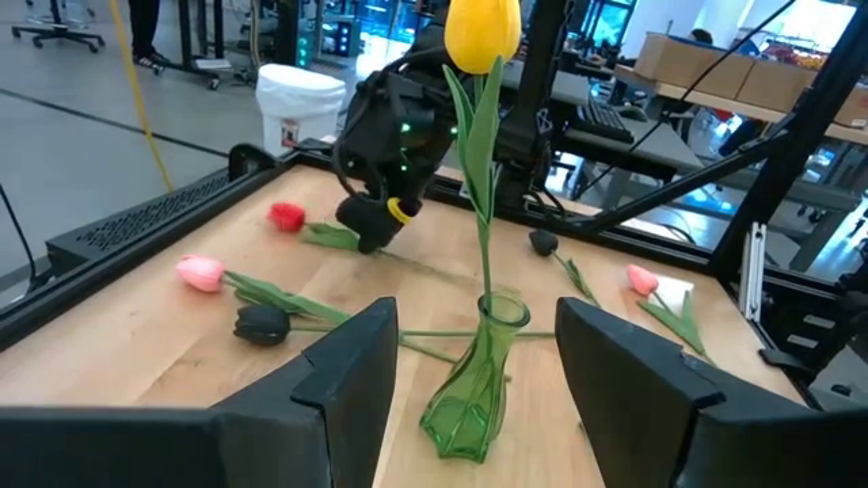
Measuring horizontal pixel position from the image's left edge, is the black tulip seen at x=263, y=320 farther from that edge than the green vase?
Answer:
no
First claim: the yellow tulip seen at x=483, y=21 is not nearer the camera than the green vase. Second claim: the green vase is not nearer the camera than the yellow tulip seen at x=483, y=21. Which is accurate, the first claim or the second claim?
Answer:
the second claim
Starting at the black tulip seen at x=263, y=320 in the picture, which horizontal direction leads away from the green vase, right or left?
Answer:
left
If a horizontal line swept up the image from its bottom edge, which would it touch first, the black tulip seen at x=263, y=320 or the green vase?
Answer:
the green vase
